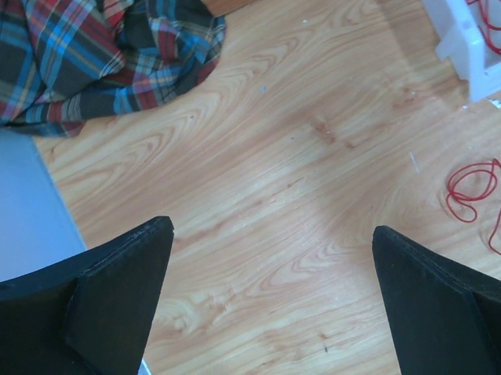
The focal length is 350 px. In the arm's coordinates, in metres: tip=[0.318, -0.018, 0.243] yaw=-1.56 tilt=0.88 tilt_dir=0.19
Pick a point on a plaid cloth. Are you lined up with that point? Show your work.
Plaid cloth: at (50, 57)
Spot straight below the gripper: (320, 199)
Error right in the picture ≈ -0.285 m
Error up in the picture ≈ 0.148 m
Picture right, in the arm's axes = (cos(yaw), sin(yaw)) = (cos(-1.56), sin(-1.56)) = (0.011, -1.000)
Picture up, in the arm's axes = (-sin(yaw), cos(yaw)) = (1.000, 0.011)
Move = error right * picture right + error up * picture up = -0.285 * (0.011, -1.000) + 0.148 * (1.000, 0.011) = (0.145, 0.287) m
New position = tip + move = (0.318, -0.018) + (0.145, 0.287) = (0.463, 0.269) m
Length of the move = sqrt(0.145^2 + 0.287^2) = 0.322 m
Lined up (within 0.02 m)? 0.322 >= 0.02, so no
